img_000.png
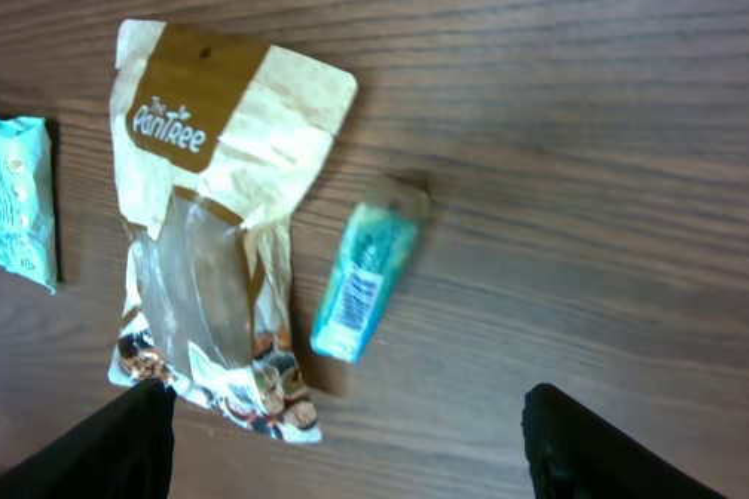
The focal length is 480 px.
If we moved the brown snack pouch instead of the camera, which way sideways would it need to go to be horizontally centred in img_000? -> Right
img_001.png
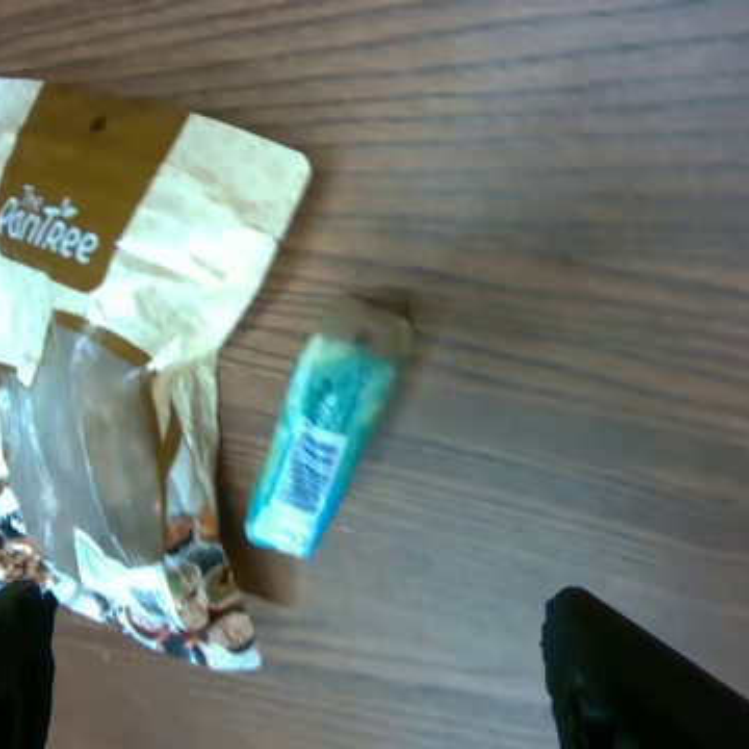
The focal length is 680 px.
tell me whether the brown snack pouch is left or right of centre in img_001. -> Left
